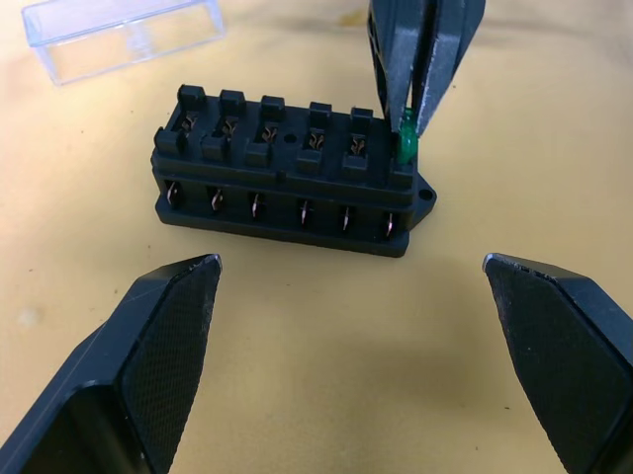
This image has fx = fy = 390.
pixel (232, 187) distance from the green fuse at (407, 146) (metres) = 0.058
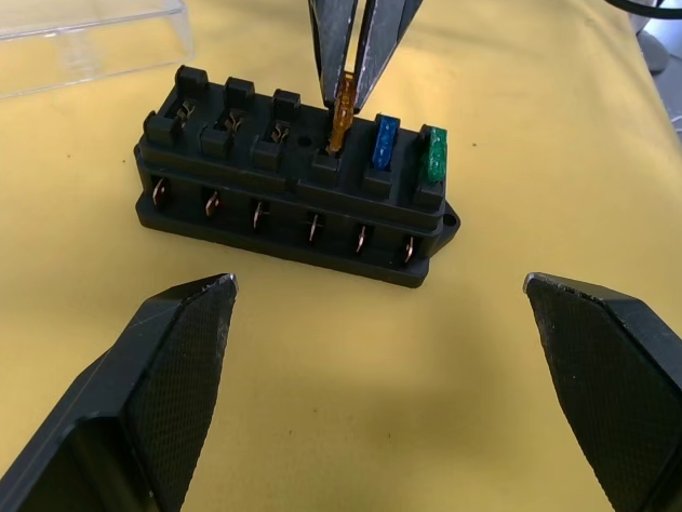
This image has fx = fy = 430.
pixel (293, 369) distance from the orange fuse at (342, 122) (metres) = 0.070
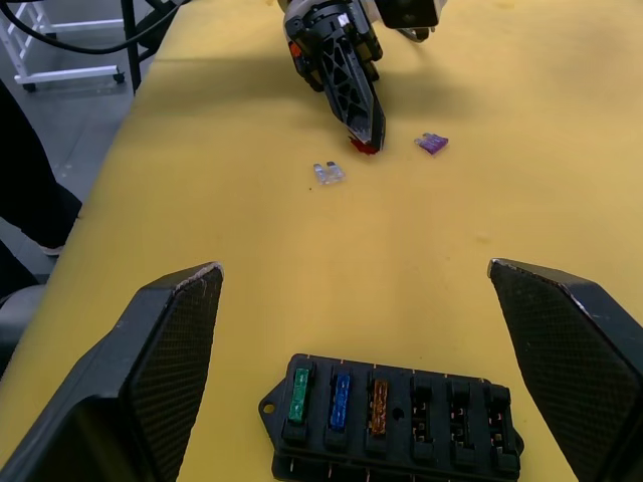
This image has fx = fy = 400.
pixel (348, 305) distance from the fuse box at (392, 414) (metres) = 0.064
